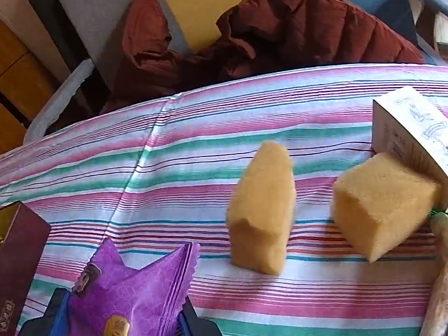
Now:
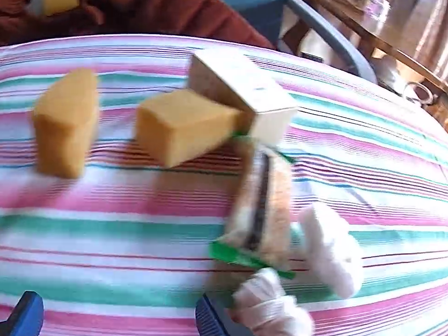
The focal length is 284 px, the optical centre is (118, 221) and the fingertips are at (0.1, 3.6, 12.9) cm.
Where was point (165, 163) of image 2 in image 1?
[366, 255]
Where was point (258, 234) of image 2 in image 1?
out of view
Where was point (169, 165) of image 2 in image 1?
[372, 260]
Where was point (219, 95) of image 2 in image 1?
[412, 159]
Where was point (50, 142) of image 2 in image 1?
[249, 242]
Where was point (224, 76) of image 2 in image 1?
[415, 134]
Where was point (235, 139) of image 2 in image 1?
[432, 218]
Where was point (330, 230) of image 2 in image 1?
out of view
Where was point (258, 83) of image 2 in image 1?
[447, 139]
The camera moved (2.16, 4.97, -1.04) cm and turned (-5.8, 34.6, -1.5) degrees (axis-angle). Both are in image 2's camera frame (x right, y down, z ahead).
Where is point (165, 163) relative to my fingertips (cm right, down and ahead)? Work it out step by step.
Same point in image 1: (366, 255)
Lens distortion: too large to triangulate
Depth ≈ 20.3 cm
Right of the camera ≈ 3.5 cm
Down from the camera ≈ -4.3 cm
Offset = (right, down, depth) − fingertips = (3.5, -4.3, 20.3) − (0.1, 3.6, 12.9) = (3.4, -7.9, 7.4) cm
Is that point where the fingertips would close? no
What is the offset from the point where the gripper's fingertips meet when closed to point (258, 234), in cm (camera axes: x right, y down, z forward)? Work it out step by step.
Same point in image 1: out of view, so can't triangulate
Depth ≈ 15.4 cm
Right of the camera ≈ 8.3 cm
Down from the camera ≈ 0.8 cm
Offset = (right, down, depth) − fingertips = (8.3, 0.8, 15.4) − (0.1, 3.6, 12.9) = (8.2, -2.8, 2.5) cm
Is that point where the fingertips would close? no
